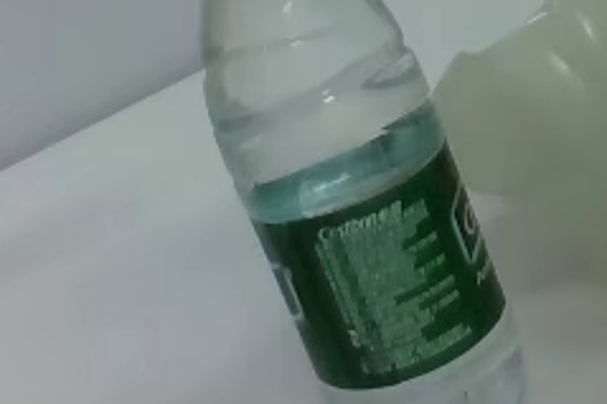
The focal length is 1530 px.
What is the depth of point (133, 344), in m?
0.579
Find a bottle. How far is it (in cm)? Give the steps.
Pixel: (326, 128)
Edges: (239, 190), (432, 112)
Span in the image = sqrt((432 - 239)^2 + (190 - 112)^2) = 208 px
Real span: about 5.6 cm
Distance from the camera = focal length * real span / span in the image = 1530 * 5.6 / 208 = 41.2 cm
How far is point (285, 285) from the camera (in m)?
0.421
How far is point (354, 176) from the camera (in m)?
0.400
